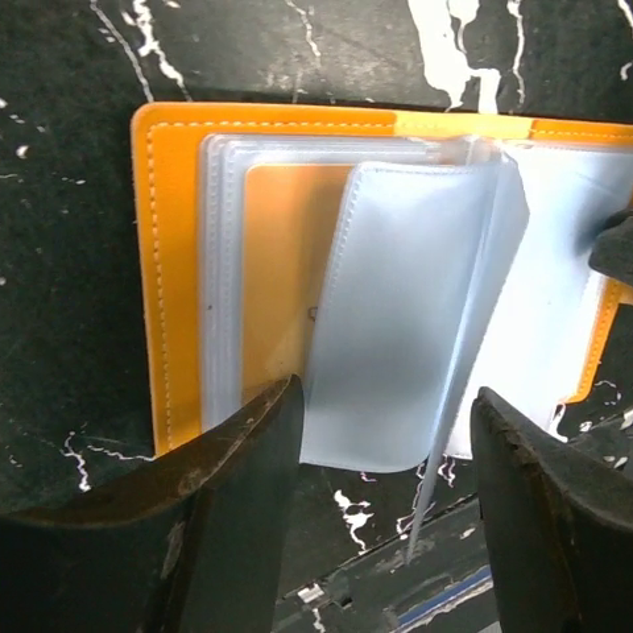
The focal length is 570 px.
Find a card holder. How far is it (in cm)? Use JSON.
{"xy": [431, 224], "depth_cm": 13.9}
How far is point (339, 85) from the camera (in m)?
0.131
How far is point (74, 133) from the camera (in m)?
0.114
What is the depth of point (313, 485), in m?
0.200
